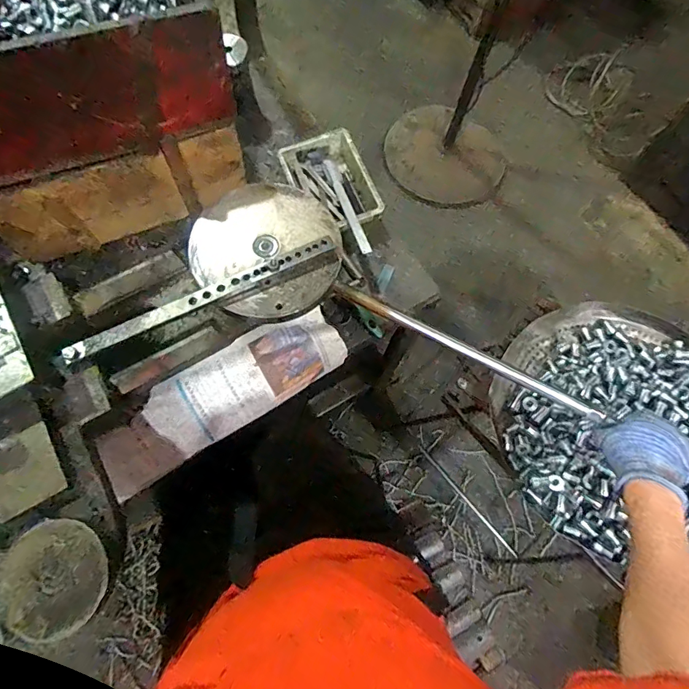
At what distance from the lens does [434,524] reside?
4.216 ft

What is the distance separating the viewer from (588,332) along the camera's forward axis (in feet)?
2.43

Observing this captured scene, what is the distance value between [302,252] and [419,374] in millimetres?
919

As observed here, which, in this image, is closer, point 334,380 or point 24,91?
point 24,91

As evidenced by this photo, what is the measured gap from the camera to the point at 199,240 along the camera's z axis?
1.777 feet

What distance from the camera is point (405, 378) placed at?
4.532 ft

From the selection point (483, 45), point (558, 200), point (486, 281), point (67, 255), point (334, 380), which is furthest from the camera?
point (483, 45)

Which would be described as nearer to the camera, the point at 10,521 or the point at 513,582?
the point at 10,521

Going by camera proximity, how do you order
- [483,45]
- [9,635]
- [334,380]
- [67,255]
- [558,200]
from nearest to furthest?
[9,635] → [67,255] → [334,380] → [558,200] → [483,45]

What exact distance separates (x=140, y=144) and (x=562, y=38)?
2.16 m

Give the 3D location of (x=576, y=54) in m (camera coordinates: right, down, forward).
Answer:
(1.051, -1.317, 1.976)

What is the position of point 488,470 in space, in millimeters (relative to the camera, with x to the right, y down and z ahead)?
(427, 374, 1335)

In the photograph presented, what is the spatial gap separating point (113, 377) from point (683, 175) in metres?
1.93

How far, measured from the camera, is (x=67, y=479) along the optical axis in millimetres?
443

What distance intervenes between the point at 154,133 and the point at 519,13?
1997 mm

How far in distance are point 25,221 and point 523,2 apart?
213.9 cm

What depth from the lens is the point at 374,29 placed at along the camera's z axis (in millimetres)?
1967

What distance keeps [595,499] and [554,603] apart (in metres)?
0.78

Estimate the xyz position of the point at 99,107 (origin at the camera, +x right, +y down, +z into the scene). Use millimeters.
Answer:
(-280, -272, 486)

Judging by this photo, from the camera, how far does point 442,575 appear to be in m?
0.68

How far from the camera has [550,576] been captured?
124.5 cm

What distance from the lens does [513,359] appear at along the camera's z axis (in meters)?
0.72
